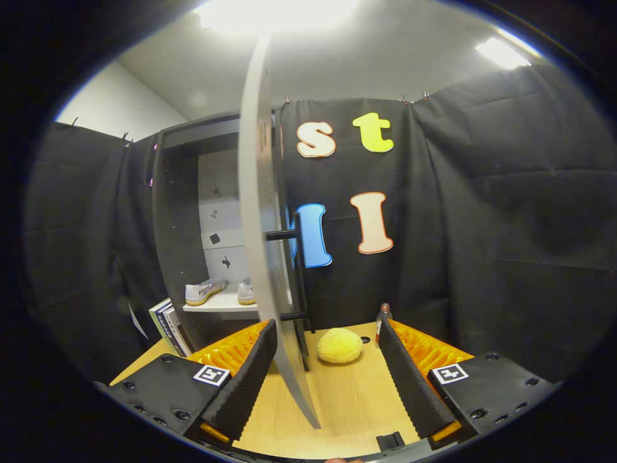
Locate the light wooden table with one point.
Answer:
(358,405)

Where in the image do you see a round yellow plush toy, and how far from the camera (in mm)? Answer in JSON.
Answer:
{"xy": [339, 346], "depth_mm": 591}

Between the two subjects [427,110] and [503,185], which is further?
[427,110]

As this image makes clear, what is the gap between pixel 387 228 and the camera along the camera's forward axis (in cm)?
85.1

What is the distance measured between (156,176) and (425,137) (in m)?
1.111

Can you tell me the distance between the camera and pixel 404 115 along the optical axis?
81.8 centimetres

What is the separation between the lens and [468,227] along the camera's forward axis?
69.2 cm

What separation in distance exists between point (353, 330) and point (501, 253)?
0.717 metres

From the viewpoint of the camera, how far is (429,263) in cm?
82.4

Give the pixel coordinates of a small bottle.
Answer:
(382, 315)

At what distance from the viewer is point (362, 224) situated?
0.850m

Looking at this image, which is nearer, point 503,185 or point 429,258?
point 503,185

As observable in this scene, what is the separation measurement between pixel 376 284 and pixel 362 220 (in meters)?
0.329

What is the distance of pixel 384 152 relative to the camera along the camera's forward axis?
32.96 inches

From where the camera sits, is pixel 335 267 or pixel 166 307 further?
pixel 335 267

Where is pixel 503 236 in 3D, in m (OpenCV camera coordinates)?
(0.732, 0.010, 0.543)

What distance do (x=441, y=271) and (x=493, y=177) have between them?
0.546 metres

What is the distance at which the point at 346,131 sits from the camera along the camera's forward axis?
2.753 feet

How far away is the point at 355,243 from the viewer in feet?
2.800

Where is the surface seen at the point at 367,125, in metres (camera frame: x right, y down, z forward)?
(0.260, -0.570, 0.839)
